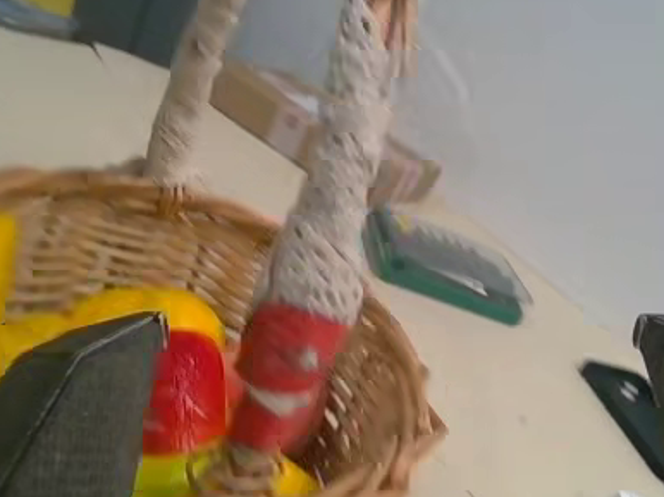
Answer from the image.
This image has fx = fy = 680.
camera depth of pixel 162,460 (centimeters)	19.5
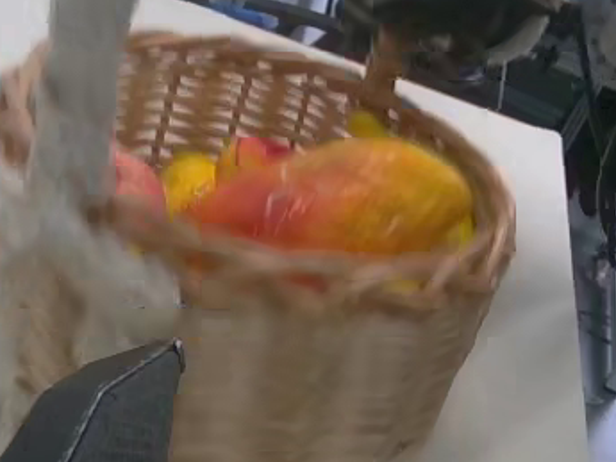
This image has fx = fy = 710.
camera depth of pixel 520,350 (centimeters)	37.7
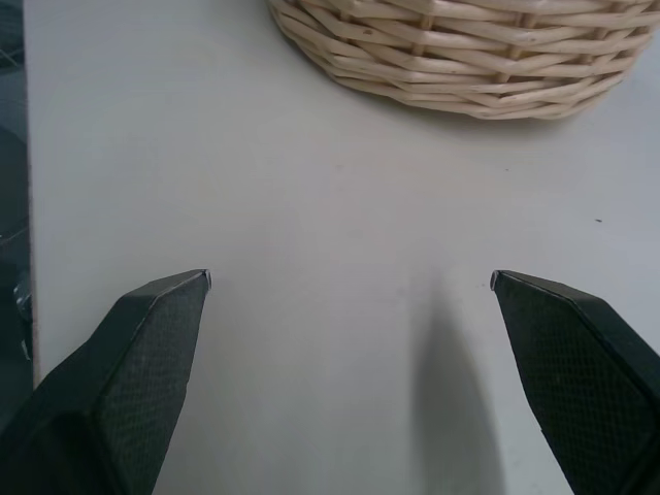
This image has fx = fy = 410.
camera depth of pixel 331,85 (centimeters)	18.3
